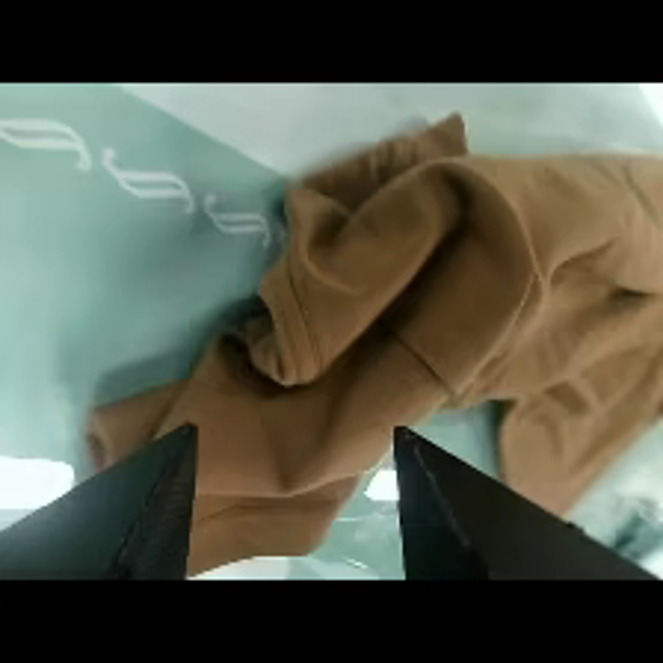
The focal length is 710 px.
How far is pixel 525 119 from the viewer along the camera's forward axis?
1.010 feet

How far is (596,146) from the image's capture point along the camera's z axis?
1.179 ft

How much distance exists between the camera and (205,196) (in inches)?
8.42

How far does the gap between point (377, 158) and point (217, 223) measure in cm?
6.7

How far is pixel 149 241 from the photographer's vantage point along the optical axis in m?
0.21

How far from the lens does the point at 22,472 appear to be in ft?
0.69

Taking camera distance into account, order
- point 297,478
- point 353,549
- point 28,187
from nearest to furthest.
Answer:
point 28,187, point 297,478, point 353,549

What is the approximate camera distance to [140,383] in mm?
228

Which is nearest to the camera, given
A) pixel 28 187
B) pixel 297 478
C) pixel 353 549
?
pixel 28 187

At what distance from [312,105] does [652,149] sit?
26.3 centimetres

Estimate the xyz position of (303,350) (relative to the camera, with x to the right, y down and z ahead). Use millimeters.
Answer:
(-2, 3, 231)

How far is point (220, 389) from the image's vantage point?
242mm

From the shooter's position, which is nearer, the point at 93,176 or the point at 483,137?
the point at 93,176

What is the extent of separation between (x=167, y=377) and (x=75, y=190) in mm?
72

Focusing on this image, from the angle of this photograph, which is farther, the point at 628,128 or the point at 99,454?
the point at 628,128

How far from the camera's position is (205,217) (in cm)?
21.7

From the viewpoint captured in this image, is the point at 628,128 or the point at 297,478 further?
the point at 628,128

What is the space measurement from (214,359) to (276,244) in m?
0.04

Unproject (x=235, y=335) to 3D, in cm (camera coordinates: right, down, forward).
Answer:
(-2.5, -0.2, 24.1)

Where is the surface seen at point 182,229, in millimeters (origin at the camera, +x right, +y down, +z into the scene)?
(-38, -34, 213)

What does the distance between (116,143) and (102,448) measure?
0.312 ft

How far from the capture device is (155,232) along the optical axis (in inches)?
8.15

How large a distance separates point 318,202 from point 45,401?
0.10 metres
